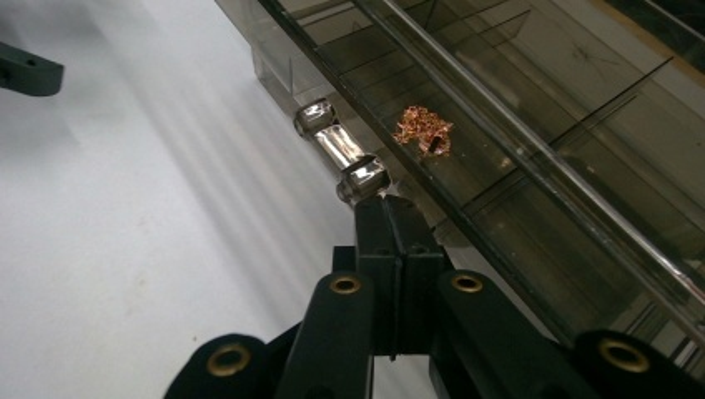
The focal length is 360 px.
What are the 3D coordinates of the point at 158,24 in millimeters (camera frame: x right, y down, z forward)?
(-130, -118, 242)

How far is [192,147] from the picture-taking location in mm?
202

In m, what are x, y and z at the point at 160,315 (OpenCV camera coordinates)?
(-0.086, 0.052, 0.162)

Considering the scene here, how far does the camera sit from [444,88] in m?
0.101

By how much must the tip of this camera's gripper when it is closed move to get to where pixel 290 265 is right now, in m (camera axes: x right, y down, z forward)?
(-0.039, 0.026, 0.065)

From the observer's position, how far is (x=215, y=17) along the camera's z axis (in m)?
0.250

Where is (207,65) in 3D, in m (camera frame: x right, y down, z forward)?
(-0.093, -0.086, 0.230)

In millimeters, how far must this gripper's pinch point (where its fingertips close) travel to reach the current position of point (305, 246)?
80

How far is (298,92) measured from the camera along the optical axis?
7.09 inches

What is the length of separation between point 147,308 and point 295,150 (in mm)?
108

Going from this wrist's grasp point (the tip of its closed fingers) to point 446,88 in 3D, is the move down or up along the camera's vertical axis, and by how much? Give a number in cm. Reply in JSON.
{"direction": "up", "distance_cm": 3.7}

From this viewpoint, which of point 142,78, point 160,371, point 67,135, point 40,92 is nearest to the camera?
point 160,371

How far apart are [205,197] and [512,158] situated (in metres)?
0.153

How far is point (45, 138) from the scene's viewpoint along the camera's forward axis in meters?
0.194

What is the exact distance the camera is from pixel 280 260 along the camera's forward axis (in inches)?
7.02

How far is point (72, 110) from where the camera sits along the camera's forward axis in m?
0.204

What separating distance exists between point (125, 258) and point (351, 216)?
4.39 inches

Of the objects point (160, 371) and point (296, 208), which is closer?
point (160, 371)

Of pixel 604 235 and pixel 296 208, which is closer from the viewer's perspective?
pixel 604 235

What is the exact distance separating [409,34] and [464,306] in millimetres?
81

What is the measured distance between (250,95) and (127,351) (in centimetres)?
15.1

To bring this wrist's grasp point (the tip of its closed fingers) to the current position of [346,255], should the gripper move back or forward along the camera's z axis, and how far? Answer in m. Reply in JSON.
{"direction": "back", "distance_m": 0.023}

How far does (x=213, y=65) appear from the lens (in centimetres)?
23.1

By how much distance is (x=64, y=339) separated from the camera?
0.503 feet

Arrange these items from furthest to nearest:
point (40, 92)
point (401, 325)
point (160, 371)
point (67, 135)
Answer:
1. point (67, 135)
2. point (40, 92)
3. point (160, 371)
4. point (401, 325)

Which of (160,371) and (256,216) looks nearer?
(160,371)
